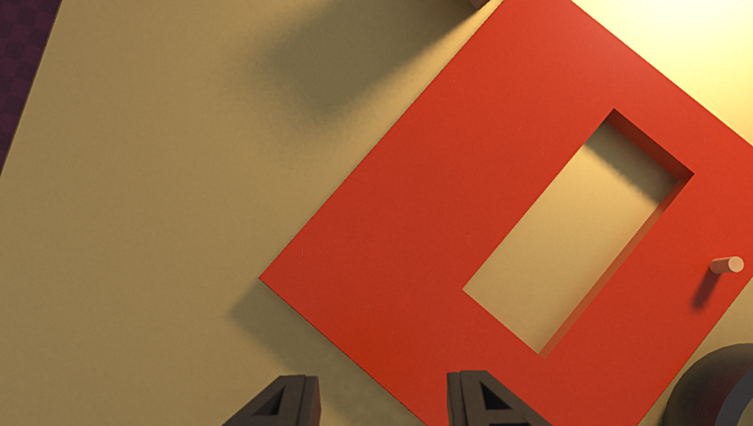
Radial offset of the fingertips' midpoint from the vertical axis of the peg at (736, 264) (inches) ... 6.6
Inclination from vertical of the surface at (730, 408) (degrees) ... 90
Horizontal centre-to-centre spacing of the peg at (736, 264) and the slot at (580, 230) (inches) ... 2.6
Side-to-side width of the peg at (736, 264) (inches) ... 0.3
